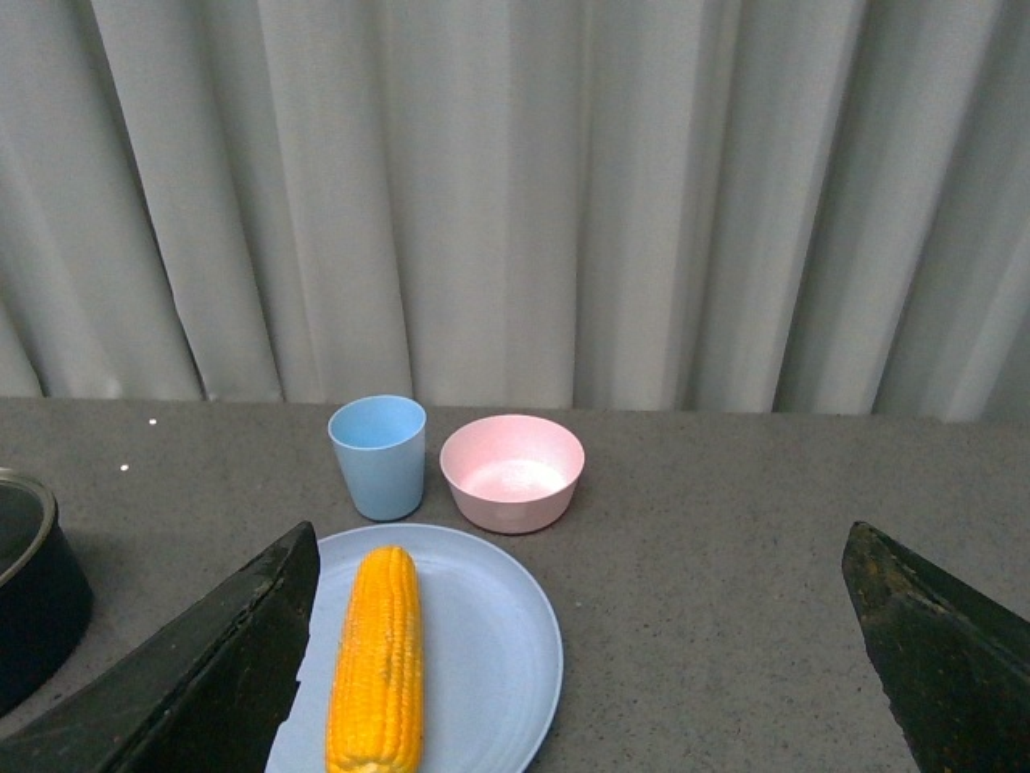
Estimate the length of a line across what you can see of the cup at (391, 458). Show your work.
Real size ≈ 6.6 cm
Edge pixels: (338, 458), (424, 458)
Size in the image = 424 − 338 = 86 px
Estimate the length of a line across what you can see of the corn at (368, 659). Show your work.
Real size ≈ 4.7 cm
Edge pixels: (338, 659), (422, 659)
Size in the image = 422 − 338 = 84 px
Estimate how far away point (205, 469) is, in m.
0.591
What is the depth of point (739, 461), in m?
0.593
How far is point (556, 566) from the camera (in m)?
0.483
